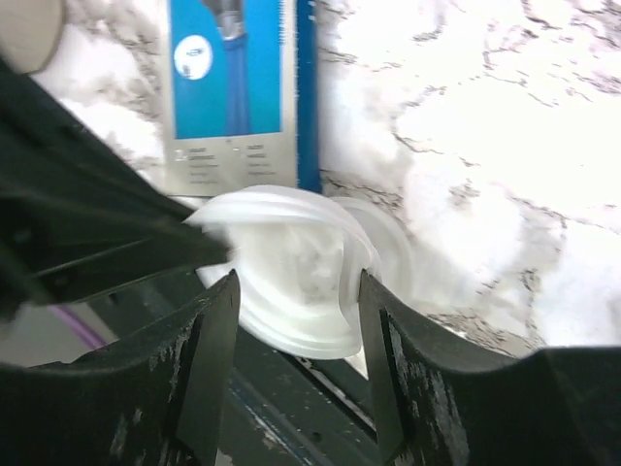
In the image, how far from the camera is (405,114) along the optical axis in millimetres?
232

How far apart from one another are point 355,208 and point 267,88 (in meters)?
0.093

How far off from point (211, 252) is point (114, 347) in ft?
0.311

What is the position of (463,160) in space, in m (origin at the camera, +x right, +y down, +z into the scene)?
(0.088, -0.043, 0.222)

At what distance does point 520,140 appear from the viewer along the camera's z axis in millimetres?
207

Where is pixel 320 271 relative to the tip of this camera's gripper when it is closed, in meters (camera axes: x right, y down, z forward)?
(0.010, -0.003, 0.028)

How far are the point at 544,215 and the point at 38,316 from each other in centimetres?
52.3

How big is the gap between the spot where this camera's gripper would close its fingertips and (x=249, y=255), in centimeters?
4.3

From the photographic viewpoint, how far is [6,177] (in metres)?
0.119

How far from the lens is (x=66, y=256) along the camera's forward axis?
15.5 cm

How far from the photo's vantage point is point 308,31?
0.227 m

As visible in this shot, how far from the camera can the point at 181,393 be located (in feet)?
0.269

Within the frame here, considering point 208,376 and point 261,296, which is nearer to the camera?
point 208,376

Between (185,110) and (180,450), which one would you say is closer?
(180,450)

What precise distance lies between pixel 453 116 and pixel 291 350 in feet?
0.525

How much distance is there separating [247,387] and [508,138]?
268 mm

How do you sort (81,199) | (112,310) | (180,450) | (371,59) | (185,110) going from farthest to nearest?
(112,310) > (185,110) > (371,59) > (81,199) > (180,450)

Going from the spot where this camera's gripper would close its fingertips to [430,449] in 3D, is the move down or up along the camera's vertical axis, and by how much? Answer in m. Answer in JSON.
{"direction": "down", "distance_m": 0.017}

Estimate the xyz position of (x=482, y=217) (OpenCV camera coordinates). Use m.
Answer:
(0.099, -0.010, 0.222)

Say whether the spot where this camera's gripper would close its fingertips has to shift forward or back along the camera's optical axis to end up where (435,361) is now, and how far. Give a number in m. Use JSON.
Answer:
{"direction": "back", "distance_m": 0.083}

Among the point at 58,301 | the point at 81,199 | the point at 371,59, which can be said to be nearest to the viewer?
the point at 81,199

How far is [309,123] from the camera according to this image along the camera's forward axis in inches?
9.34

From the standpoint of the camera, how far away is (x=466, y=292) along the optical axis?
0.232m

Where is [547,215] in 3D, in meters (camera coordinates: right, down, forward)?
(0.129, -0.011, 0.207)

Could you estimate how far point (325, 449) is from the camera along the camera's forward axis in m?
0.296

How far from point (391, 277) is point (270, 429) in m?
0.175

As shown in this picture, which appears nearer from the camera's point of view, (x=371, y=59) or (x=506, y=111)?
(x=506, y=111)
